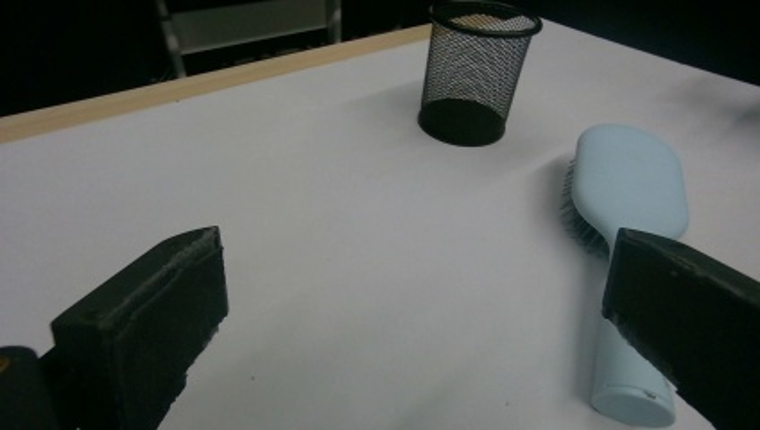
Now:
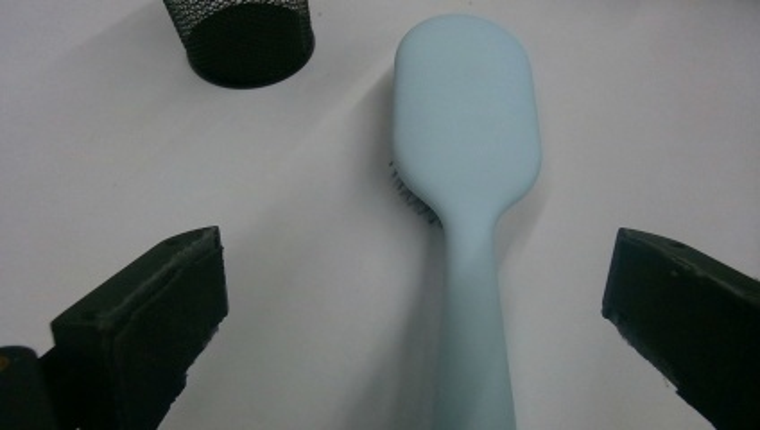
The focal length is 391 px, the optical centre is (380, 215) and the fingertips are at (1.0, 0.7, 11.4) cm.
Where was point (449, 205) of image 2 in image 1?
[616, 231]
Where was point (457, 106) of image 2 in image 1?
[626, 174]
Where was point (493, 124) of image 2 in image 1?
[652, 190]
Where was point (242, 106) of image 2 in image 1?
[453, 155]
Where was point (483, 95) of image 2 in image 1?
[644, 172]
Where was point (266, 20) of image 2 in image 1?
[479, 111]
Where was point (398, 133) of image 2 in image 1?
[580, 181]
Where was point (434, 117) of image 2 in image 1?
[608, 176]
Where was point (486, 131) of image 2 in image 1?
[647, 193]
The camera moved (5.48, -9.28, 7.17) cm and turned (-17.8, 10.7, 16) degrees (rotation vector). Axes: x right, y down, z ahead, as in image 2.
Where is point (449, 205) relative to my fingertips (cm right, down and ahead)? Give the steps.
Same point in image 1: (616, 231)
Lens distortion: small
Corrected for the turn = (616, 231) rotated by (17.8, -10.7, -16) degrees = (515, 57)
Parallax in y = 57 - 205 = -148 px
Pixels from centre = 57 - 215 = -158 px
Depth = (focal length · move down - pixels from centre · move ahead) / parallax = (391 · (-9.28) - (-158) · 7.17) / (-148) = (-3628.48 - (-1132.86)) / (-148) = -2495.62 / (-148) = 16.9 cm
Right of the camera = (x - centre x) · depth / focal length = (449 - 380) · 16.9 / 391 = 3.0 cm
Down from the camera = (y - centre y) · depth / focal length = (205 - 215) · 16.9 / 391 = -0.4 cm
From the fingertips = (right, down, depth) - fingertips = (3.0, -0.4, 16.9) - (1.0, 0.7, 11.4) = (2.0, -1.1, 5.5) cm
Between the fingers? no
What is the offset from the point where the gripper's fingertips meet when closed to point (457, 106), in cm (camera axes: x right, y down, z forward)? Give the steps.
Same point in image 1: (626, 174)
Lens distortion: small
Corrected for the turn = (626, 174) rotated by (17.8, -10.7, -16) degrees = (517, -6)
Parallax in y = -6 - 106 = -112 px
Pixels from centre = -6 - 215 = -221 px
Depth = (focal length · move down - pixels from centre · move ahead) / parallax = (391 · (-9.28) - (-221) · 7.17) / (-112) = (-3628.48 - (-1584.57)) / (-112) = -2043.91 / (-112) = 18.2 cm
Right of the camera = (x - centre x) · depth / focal length = (457 - 380) · 18.2 / 391 = 3.6 cm
Down from the camera = (y - centre y) · depth / focal length = (106 - 215) · 18.2 / 391 = -5.1 cm
From the fingertips = (right, down, depth) - fingertips = (3.6, -5.1, 18.2) - (1.0, 0.7, 11.4) = (2.6, -5.8, 6.8) cm
Between the fingers? no
